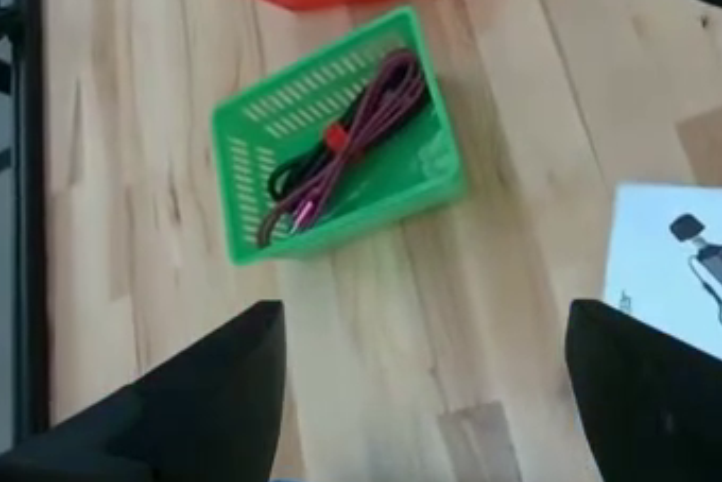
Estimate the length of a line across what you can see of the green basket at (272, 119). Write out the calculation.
Real size ≈ 14.9 cm
Edge pixels: (221, 183), (441, 98)
Size in pixels = √((441 - 221)² + (183 - 98)²) = 236 px
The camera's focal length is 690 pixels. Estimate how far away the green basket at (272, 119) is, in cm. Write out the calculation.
Distance = focal length · real size / size in pixels = 690 · 14.9 / 236 = 43.6 cm
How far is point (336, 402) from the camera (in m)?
0.419
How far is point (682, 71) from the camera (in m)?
0.370
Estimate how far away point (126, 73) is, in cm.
59.7
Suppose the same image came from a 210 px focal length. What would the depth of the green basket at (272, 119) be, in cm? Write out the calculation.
Distance = focal length · real size / size in pixels = 210 · 14.9 / 236 = 13.3 cm
